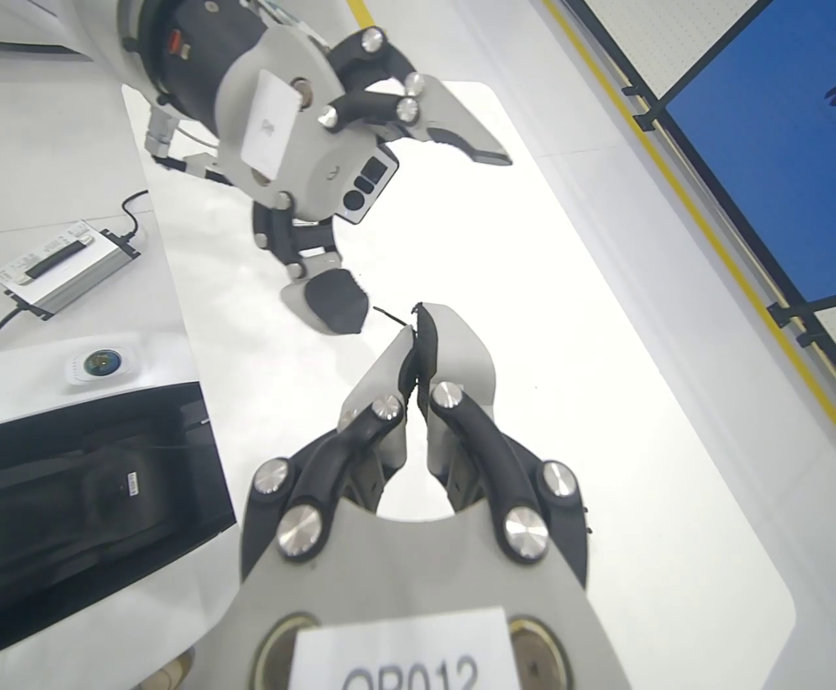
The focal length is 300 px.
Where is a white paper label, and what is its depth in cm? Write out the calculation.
Position in the image: (448, 650)
Opposite edges: (295, 649), (511, 649)
Size in the image = 511 - 295 = 216 px
Actual size ≈ 3.4 cm
Depth = focal length · actual size / size in the image = 300 · 3.4 / 216 = 4.7 cm
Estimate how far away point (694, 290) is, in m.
1.50
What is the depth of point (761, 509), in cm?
120.3
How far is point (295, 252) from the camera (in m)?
0.16
